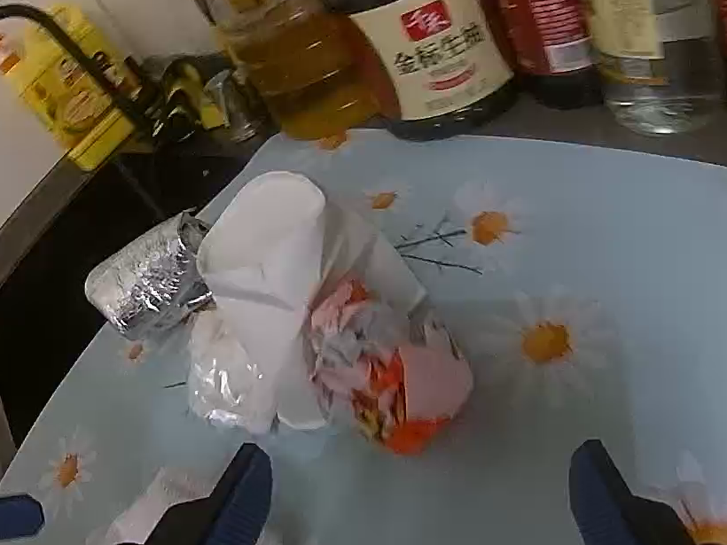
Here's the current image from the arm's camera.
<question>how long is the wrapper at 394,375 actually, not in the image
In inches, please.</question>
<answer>2.3</answer>
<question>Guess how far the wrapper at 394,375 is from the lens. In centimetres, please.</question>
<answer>16.7</answer>
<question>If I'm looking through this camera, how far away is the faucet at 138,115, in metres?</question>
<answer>0.618</answer>
